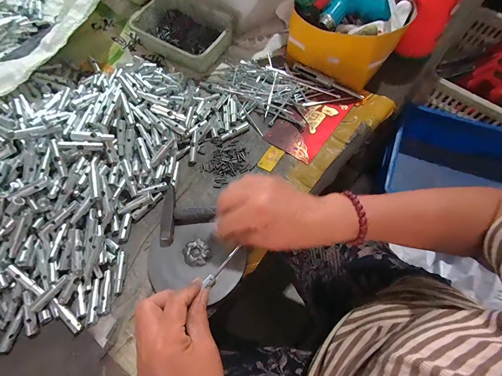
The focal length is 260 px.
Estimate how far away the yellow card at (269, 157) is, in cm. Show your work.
Edges: (278, 148), (263, 169)
Real span ≈ 4.1 cm
Apparent span = √((278 − 263)² + (169 − 148)²) = 26 px
Distance from the camera = focal length × real span ÷ apparent span = 260 × 4.1 ÷ 26 = 41.0 cm
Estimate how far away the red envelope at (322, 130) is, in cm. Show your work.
Edges: (352, 102), (305, 164)
Real span ≈ 12.8 cm
Apparent span = √((352 − 305)² + (164 − 102)²) = 78 px
Distance from the camera = focal length × real span ÷ apparent span = 260 × 12.8 ÷ 78 = 42.7 cm
